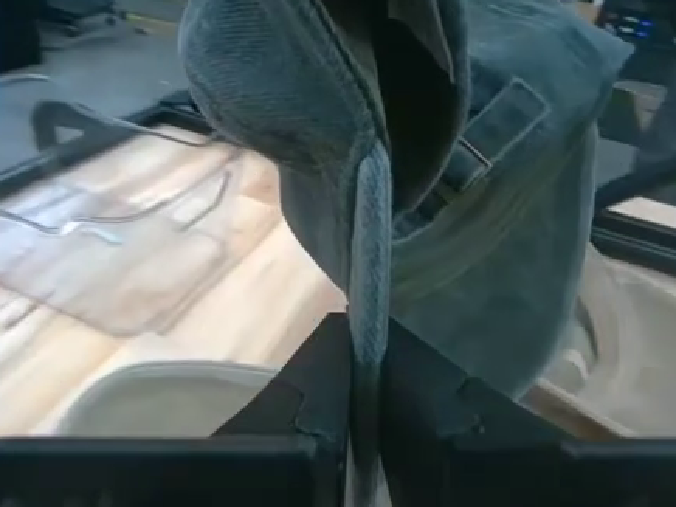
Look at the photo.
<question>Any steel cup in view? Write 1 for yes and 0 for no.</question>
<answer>0</answer>
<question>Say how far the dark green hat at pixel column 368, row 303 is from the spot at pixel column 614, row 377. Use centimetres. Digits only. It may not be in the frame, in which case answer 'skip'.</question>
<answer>36</answer>
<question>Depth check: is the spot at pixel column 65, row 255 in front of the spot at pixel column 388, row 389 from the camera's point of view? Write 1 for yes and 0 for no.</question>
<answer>0</answer>
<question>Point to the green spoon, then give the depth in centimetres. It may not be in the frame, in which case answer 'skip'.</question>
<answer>skip</answer>
